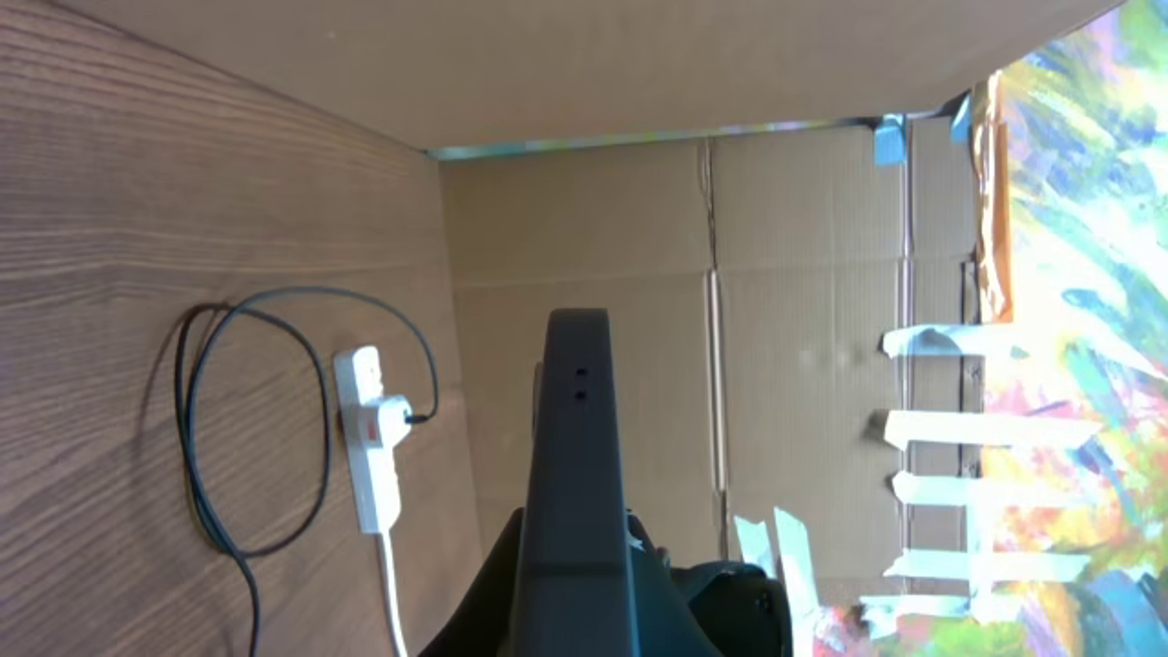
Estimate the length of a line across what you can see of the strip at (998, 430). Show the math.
Actual size ≈ 33.5 cm
Edges: (884, 430), (1097, 430)
Size in pixels = 1097 - 884 = 213 px
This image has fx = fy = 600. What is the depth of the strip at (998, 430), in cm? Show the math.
Depth = focal length × actual size / size in pixels = 600 × 33.5 / 213 = 94.4 cm
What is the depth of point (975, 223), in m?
0.93
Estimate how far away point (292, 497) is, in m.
0.54
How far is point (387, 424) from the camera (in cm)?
62.8
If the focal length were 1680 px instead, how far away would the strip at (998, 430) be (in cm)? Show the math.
Depth = focal length × actual size / size in pixels = 1680 × 33.5 / 213 = 264.2 cm
